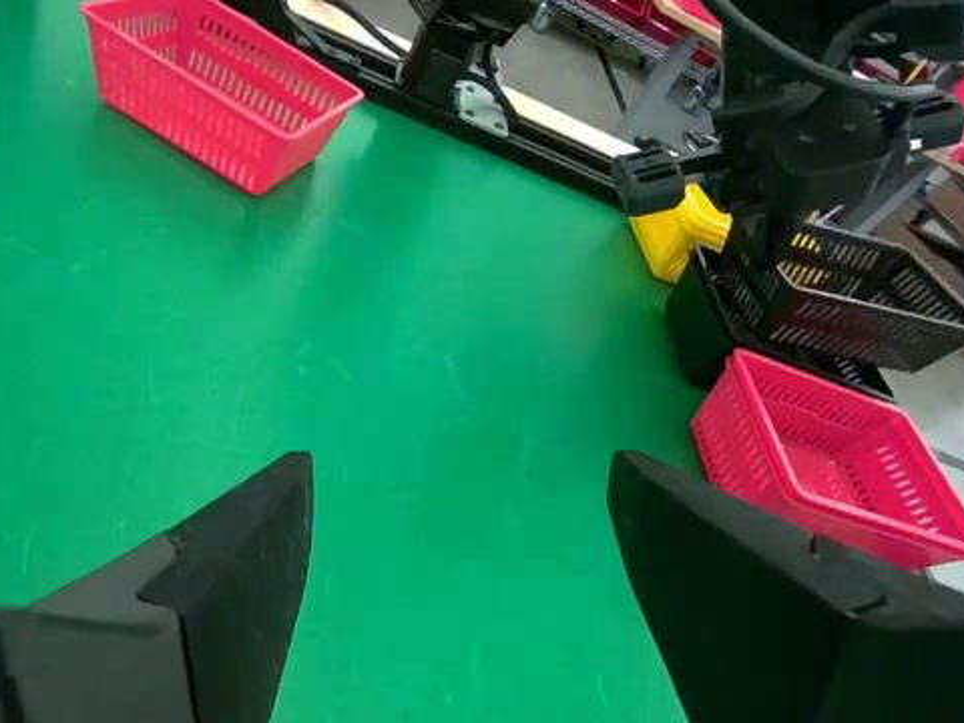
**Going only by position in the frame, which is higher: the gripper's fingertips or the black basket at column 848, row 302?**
The black basket at column 848, row 302 is higher in the frame.

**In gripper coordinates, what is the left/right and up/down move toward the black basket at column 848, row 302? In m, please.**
Go 0.277 metres to the right and 0.052 metres down.

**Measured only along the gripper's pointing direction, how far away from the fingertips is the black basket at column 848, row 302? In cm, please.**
Looks like 30.7 centimetres.

